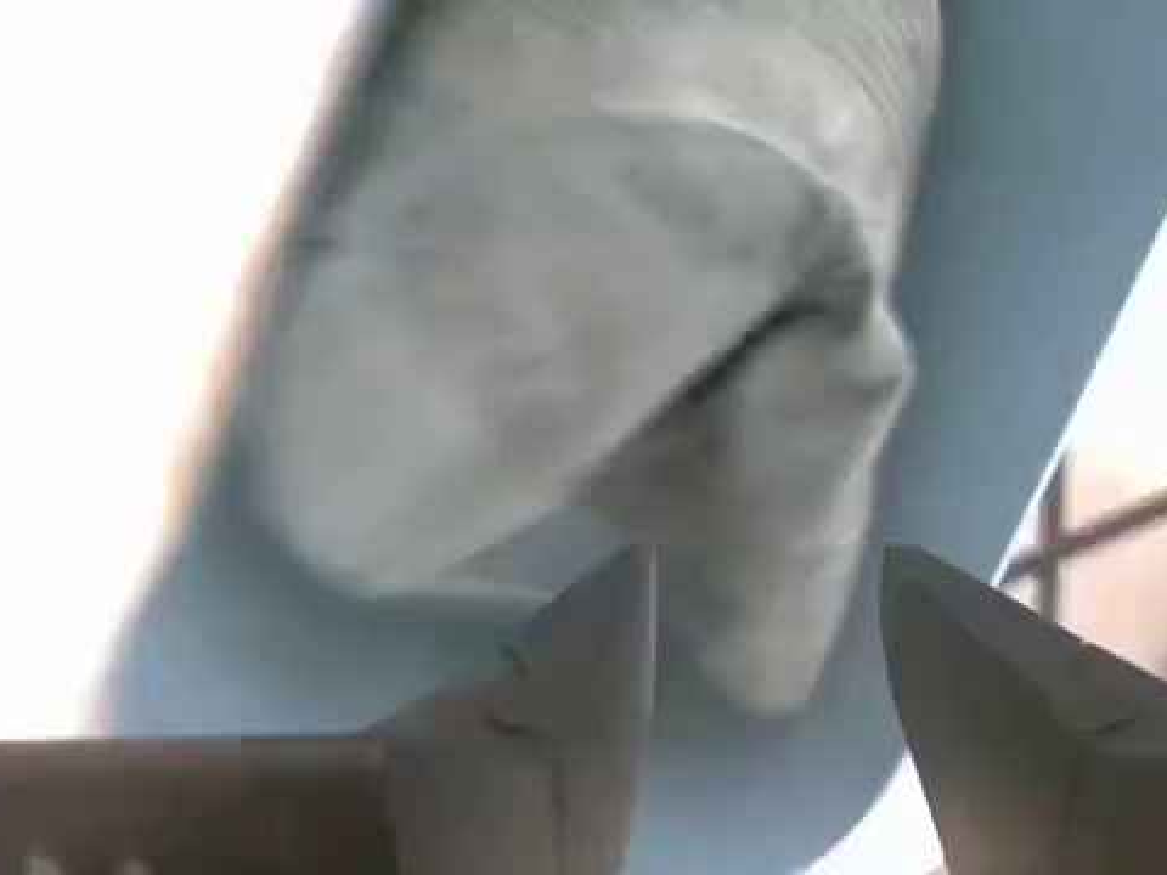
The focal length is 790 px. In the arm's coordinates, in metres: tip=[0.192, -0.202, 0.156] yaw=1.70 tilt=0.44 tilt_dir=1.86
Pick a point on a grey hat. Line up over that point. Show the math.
Grey hat: at (589, 365)
Where the gripper would land: (612, 442)
Gap right in the picture ≈ -0.004 m
Gap up in the picture ≈ 0.017 m
Picture right, in the arm's axes = (cos(yaw), sin(yaw)) = (cos(1.70), sin(1.70)) = (-0.129, 0.992)
Picture up, in the arm's axes = (-sin(yaw), cos(yaw)) = (-0.992, -0.129)
Move = gap right · picture right + gap up · picture up = -0.004 · (-0.129, 0.992) + 0.017 · (-0.992, -0.129) = (-0.016, -0.006) m
Goal = tip + move = (0.192, -0.202) + (-0.016, -0.006) = (0.176, -0.208) m
Length of the move = √((-0.016)² + (-0.006)²) = 0.017 m
Already lined up (within 0.02 m)? 0.017 < 0.02, so yes
